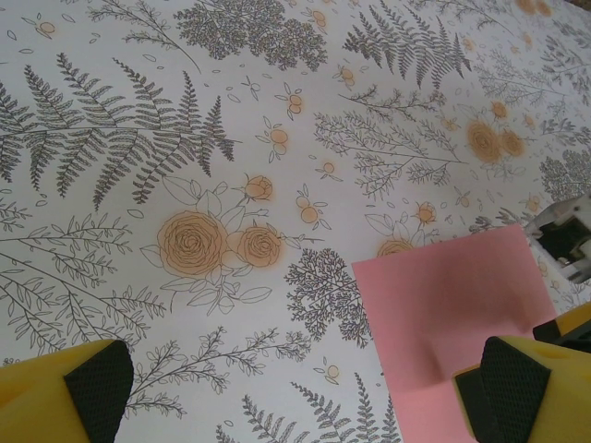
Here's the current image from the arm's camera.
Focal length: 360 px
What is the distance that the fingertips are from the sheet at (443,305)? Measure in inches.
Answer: 8.2
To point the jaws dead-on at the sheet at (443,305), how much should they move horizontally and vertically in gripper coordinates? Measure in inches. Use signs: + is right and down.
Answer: [4.2, 4.1]
